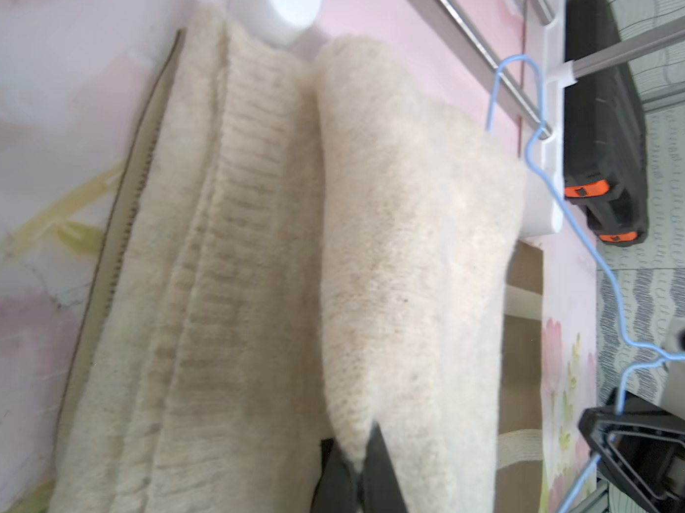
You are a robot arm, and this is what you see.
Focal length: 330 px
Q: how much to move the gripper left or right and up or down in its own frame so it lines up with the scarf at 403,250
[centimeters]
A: right 1.3 cm / up 4.3 cm
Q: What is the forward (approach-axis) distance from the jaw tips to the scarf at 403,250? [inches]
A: approximately 1.1 in
